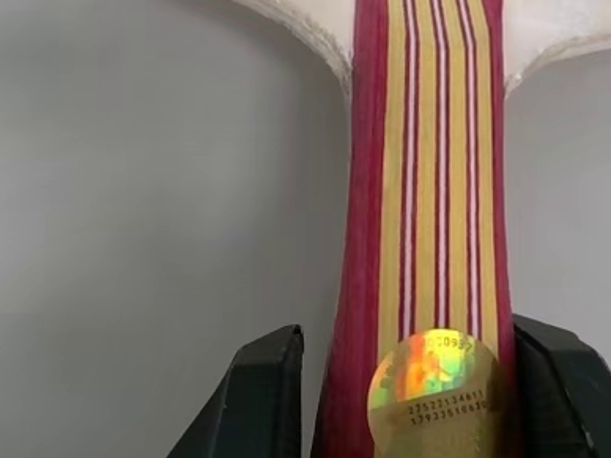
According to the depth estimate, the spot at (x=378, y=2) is 105 mm from the camera.
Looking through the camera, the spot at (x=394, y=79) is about 97 mm away.
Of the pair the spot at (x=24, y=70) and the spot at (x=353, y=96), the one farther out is the spot at (x=24, y=70).
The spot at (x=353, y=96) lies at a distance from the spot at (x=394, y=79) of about 8 mm.
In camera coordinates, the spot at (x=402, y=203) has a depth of 87 mm.
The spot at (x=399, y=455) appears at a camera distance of 73 mm.
